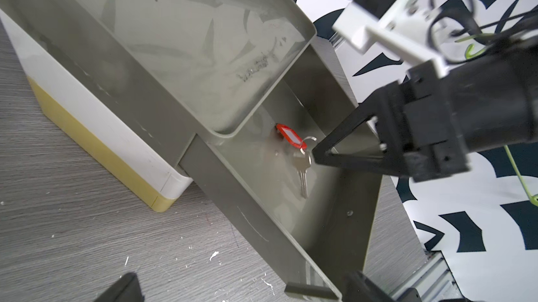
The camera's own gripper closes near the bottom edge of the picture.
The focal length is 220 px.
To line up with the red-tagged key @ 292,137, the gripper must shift right.
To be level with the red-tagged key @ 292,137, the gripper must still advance 16.7 cm.
